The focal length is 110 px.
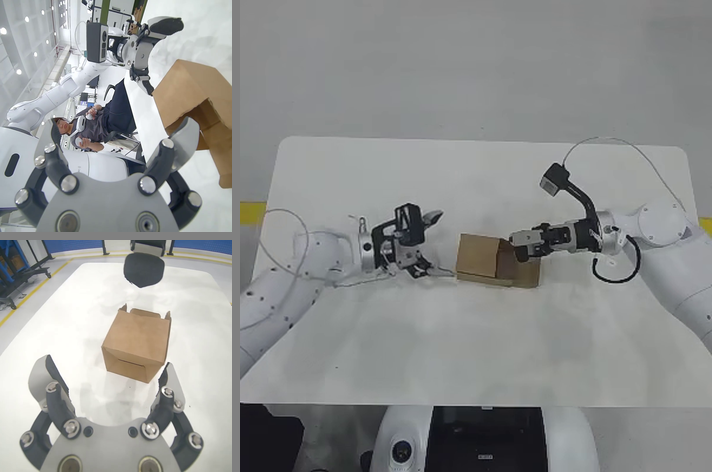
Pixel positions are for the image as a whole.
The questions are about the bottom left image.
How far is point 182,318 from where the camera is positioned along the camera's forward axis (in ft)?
0.913

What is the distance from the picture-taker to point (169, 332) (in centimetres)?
15.1

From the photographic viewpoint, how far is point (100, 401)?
0.567 feet

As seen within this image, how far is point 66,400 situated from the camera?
0.251 ft

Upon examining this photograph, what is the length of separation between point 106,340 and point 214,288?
48.7 centimetres

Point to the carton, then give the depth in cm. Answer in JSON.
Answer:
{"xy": [136, 345], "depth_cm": 13.5}

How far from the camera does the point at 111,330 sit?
14.8 centimetres

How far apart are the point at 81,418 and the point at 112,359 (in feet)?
0.344

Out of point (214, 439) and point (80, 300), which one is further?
point (80, 300)

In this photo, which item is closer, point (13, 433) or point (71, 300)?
point (13, 433)

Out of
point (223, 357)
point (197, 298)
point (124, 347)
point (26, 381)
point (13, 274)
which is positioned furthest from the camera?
point (13, 274)

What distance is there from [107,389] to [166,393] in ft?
0.394

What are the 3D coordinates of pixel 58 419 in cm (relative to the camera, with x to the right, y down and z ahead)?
(-3.5, 3.9, 6.0)

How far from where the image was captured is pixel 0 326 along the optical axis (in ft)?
4.139

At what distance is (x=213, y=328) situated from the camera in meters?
0.258

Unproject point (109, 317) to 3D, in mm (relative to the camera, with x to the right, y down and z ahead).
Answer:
(-16, -104, 285)

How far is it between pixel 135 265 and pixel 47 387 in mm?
184

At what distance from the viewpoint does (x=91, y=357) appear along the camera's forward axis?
0.722ft
